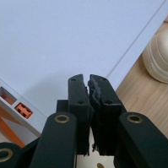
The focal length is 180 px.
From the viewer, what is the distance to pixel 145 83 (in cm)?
35.6

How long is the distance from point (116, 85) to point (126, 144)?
0.05 meters

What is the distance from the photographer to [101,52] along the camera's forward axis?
130mm

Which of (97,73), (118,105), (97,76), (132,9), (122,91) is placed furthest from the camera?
(122,91)

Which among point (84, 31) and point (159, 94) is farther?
point (159, 94)

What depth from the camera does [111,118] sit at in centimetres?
7.7

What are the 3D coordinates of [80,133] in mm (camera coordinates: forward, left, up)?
(77, 2, -21)

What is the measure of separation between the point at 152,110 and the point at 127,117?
28.2cm

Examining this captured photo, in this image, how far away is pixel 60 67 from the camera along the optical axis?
11.6 cm

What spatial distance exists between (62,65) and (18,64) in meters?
0.03

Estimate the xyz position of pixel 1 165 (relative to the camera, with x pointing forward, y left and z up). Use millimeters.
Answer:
(50, 23, -23)

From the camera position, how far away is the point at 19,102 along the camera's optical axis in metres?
0.09

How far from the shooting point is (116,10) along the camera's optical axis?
155 mm

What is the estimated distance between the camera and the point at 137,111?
322mm

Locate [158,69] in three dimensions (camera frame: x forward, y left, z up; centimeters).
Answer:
(34.2, -13.4, 2.6)

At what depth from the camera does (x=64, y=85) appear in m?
0.10

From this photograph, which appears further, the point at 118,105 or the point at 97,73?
the point at 97,73

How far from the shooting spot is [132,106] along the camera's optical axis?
324 mm

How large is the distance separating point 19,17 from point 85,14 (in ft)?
0.17

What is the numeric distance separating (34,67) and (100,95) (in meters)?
0.05

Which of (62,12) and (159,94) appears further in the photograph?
(159,94)

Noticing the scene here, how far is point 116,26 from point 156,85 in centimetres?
24.7

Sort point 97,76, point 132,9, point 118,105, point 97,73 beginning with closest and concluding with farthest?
1. point 118,105
2. point 97,76
3. point 97,73
4. point 132,9
